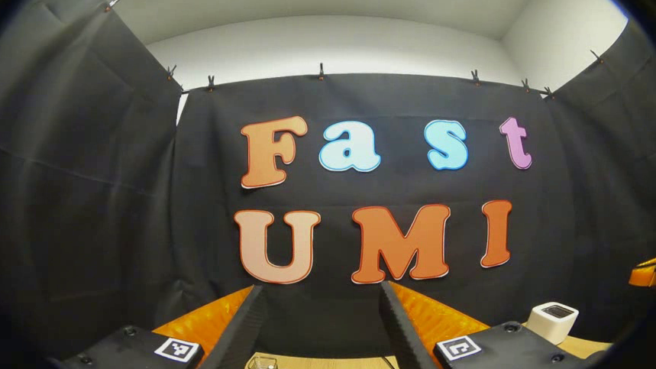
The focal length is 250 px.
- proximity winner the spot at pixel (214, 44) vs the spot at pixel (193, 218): the spot at pixel (193, 218)
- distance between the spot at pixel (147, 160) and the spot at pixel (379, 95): 103.7 centimetres
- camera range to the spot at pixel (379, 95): 103.6 centimetres
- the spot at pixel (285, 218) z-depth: 90.1 centimetres
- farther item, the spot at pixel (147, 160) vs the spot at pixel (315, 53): the spot at pixel (315, 53)
